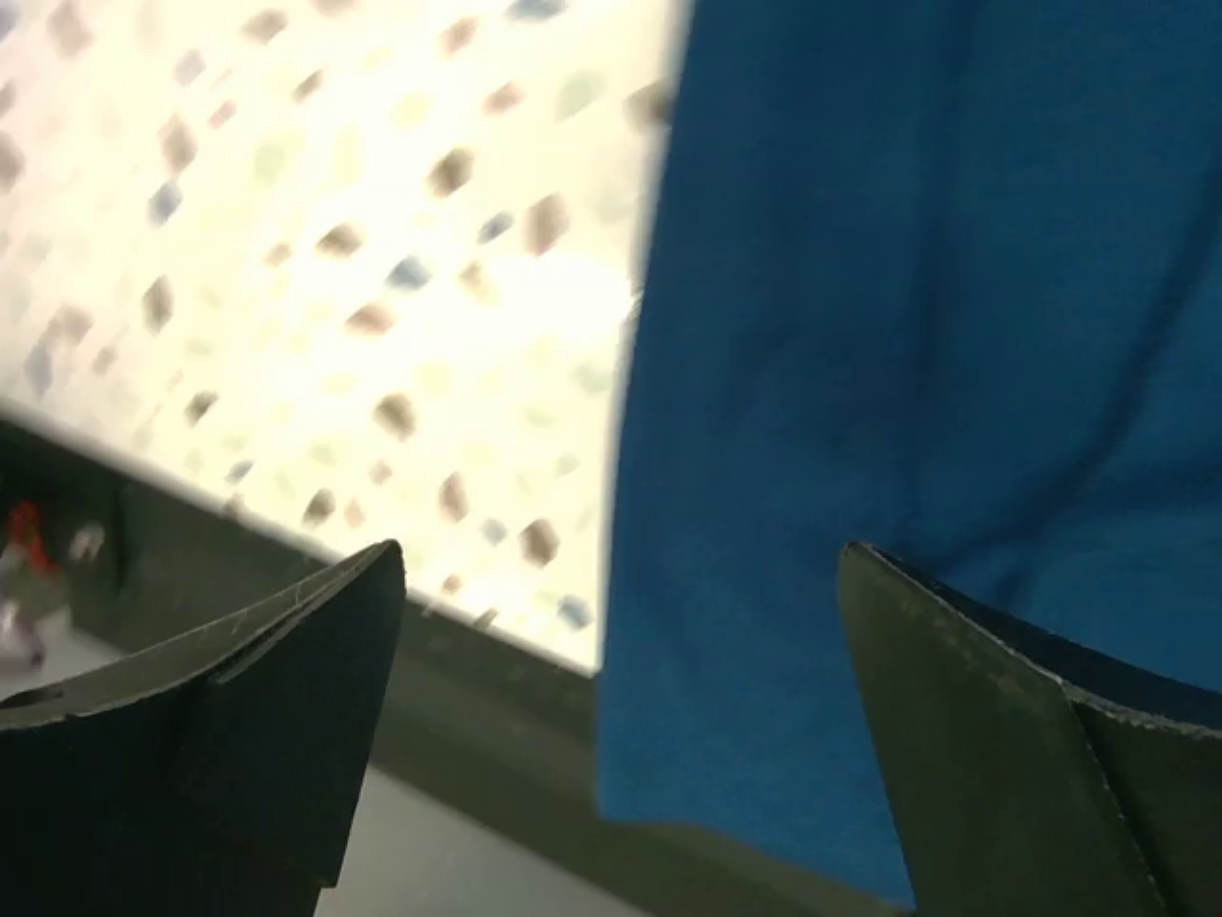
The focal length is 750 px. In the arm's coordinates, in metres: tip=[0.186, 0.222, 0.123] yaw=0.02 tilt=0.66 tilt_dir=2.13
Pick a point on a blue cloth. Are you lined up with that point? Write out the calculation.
Blue cloth: pixel (930, 329)
Going straight down, the gripper lands at: (748, 425)
Offset right in the picture: about 0.053 m
Offset up in the picture: about 0.034 m
Picture right, in the arm's axes = (cos(yaw), sin(yaw)) = (cos(0.02), sin(0.02)) = (1.000, 0.020)
Picture up, in the arm's axes = (-sin(yaw), cos(yaw)) = (-0.020, 1.000)
Move = offset right * picture right + offset up * picture up = 0.053 * (1.000, 0.020) + 0.034 * (-0.020, 1.000) = (0.052, 0.035) m
Target = tip + move = (0.186, 0.222) + (0.052, 0.035) = (0.238, 0.257) m
Length of the move = sqrt(0.052^2 + 0.035^2) = 0.063 m
Lined up (within 0.02 m)? 0.063 >= 0.02, so no
